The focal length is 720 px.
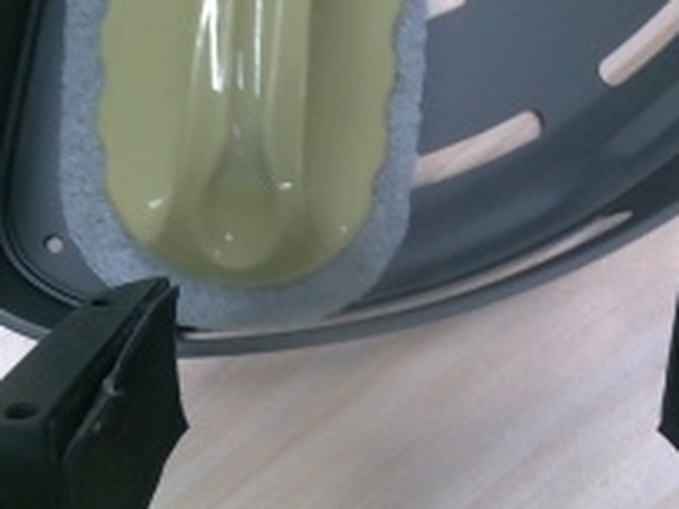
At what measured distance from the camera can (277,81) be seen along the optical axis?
0.469 feet

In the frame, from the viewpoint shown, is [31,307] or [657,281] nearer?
[31,307]

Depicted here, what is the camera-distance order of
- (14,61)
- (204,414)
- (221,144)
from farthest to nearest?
(204,414) > (14,61) > (221,144)

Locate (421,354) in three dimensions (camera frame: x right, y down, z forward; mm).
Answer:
(22, 27, 196)

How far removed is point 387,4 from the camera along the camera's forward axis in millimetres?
157

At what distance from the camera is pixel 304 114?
5.78 inches

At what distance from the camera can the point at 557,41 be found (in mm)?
195

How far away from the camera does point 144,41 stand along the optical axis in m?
0.145

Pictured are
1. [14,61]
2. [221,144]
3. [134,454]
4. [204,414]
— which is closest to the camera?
[134,454]

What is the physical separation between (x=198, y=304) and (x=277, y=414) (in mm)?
46

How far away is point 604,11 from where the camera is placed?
0.196 meters

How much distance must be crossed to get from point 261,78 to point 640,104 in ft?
0.374

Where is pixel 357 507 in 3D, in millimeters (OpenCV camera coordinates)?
(5, 70, 196)

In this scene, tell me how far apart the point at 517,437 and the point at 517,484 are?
1.4cm

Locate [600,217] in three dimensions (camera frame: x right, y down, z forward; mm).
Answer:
(70, -10, 191)

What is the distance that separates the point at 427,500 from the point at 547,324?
0.196 feet

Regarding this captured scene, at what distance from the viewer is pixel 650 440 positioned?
0.209 m

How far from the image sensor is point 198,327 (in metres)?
0.161

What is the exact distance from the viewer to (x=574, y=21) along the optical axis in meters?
0.195

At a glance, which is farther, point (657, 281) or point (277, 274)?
point (657, 281)

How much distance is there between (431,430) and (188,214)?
9.6 centimetres

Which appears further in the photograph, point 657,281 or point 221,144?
point 657,281

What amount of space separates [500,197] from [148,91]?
3.82 inches
